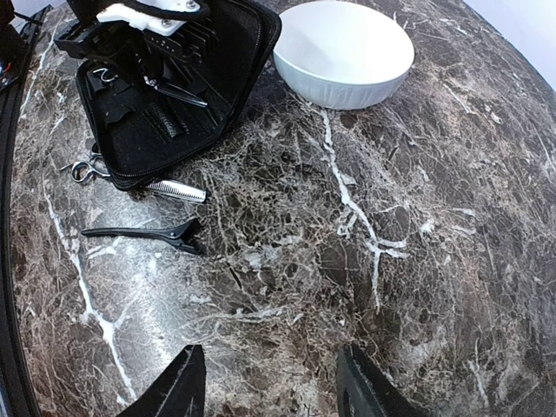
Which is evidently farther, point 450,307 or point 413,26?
point 413,26

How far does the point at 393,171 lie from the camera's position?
23.1 centimetres

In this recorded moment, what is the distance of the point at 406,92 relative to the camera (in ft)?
0.856

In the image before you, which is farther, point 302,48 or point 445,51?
point 445,51

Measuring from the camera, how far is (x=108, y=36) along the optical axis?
18.2 cm

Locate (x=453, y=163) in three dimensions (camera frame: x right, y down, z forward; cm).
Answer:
(16.4, -4.1, 23.0)

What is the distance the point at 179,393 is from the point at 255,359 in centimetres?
13.3

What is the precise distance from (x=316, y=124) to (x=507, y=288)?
220 millimetres

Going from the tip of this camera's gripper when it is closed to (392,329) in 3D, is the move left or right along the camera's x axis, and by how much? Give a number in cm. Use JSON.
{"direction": "right", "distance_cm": 8.6}

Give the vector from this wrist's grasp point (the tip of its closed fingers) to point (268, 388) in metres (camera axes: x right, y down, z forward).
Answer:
(-0.002, 0.072, 0.086)

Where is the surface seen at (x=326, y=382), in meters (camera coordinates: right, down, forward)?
(0.039, 0.119, 0.179)

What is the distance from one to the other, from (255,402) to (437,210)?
0.201m

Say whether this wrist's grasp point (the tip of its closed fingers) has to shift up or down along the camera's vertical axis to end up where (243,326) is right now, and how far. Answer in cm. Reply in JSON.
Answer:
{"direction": "down", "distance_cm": 3.0}

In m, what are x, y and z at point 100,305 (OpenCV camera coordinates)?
(-0.139, 0.078, 0.208)

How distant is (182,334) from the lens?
0.648 feet

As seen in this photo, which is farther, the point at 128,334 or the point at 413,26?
the point at 413,26

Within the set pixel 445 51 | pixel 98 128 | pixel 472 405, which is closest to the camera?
pixel 472 405

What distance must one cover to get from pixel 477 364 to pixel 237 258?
0.207 meters

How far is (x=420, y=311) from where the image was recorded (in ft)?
0.623

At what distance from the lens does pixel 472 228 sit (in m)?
0.208

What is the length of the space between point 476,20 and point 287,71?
1.208 feet

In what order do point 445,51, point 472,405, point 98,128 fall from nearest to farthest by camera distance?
point 472,405, point 98,128, point 445,51

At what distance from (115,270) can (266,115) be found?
0.187 meters

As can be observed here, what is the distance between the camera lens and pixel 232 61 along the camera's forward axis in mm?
230

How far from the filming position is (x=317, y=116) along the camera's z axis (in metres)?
0.255

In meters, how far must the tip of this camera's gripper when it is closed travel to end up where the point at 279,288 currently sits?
0.112

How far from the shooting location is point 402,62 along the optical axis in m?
0.196
